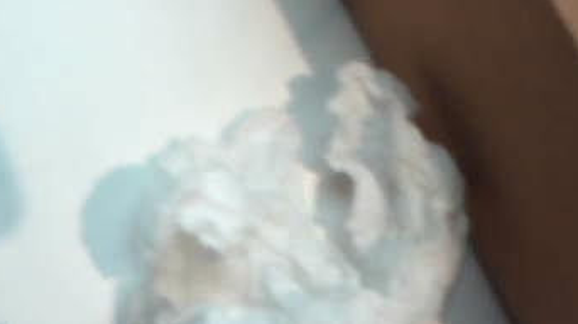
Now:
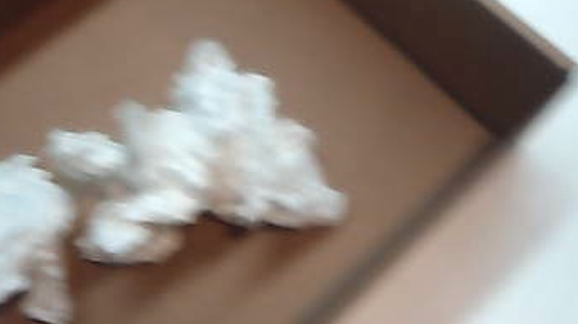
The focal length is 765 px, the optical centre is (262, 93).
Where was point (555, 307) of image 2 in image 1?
out of view
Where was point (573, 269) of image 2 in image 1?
out of view
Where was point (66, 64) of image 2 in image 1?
out of view
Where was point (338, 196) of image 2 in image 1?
out of view
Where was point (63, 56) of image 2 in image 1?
out of view
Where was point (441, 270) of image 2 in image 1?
out of view
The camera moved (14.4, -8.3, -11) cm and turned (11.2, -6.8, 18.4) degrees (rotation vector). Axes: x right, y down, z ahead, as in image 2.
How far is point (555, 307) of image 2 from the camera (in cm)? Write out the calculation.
Same point in image 1: out of view, so can't triangulate
Estimated depth ≈ 27.1 cm
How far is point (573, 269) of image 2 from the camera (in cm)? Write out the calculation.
Same point in image 1: out of view, so can't triangulate
Estimated depth ≈ 27.7 cm
